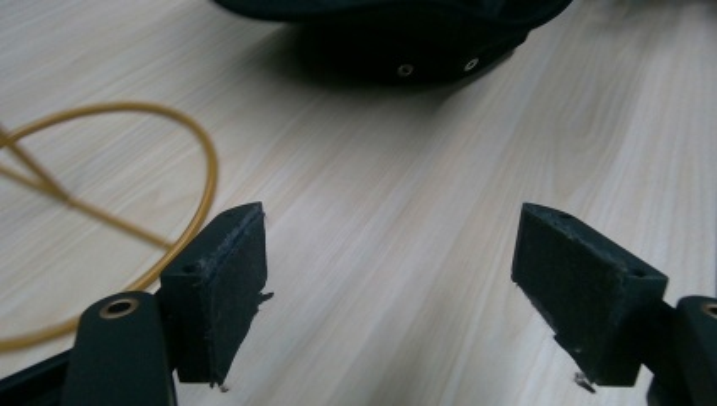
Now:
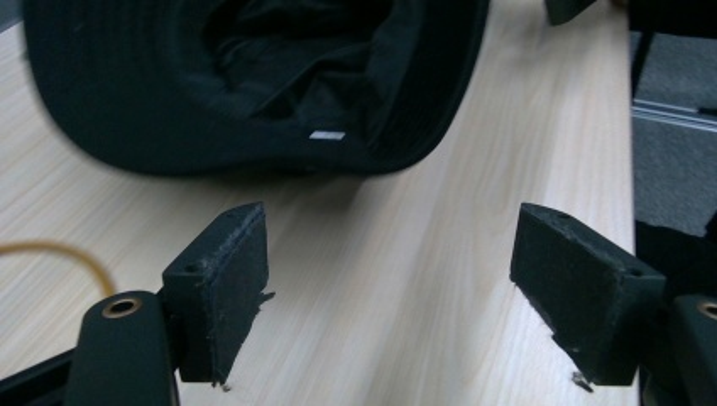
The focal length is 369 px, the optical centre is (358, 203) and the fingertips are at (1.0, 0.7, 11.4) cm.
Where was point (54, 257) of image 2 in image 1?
[159, 119]
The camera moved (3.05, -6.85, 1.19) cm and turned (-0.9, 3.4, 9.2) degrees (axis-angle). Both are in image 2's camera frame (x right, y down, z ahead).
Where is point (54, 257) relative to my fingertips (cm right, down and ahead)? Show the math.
In image 1: (159, 119)
Lens distortion: small
Corrected for the turn = (159, 119) rotated by (0.9, -3.4, -9.2) degrees = (117, 146)
Disparity in y = 146 - 257 = -111 px
Pixels from centre = 146 - 203 = -57 px
Depth = (focal length * move down - pixels from centre * move ahead) / disparity = (369 * (-6.85) - (-57) * 1.19) / (-111) = (-2527.65 - (-67.83)) / (-111) = -2459.82 / (-111) = 22.2 cm
Right of the camera: about -18.5 cm
Down from the camera: about 3.3 cm
From the fingertips = (right, down, depth) - fingertips = (-18.5, 3.3, 22.2) - (1.0, 0.7, 11.4) = (-19.5, 2.6, 10.8) cm
Between the fingers? no
